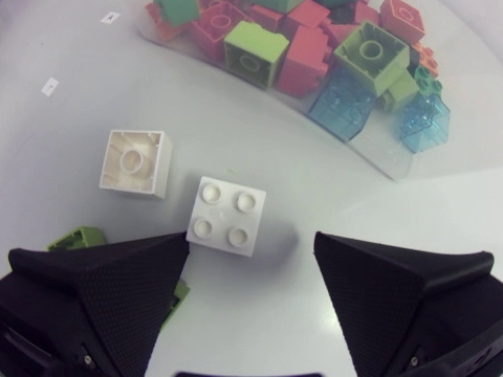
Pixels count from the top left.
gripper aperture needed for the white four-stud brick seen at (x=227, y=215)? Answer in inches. Looks like 1.2 inches.
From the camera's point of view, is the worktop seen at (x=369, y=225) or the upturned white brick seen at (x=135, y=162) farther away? The worktop is more distant.
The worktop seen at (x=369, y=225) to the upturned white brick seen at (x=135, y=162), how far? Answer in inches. Around 5.3 inches.
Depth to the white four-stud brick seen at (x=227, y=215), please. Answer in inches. Roughly 4.2 inches.
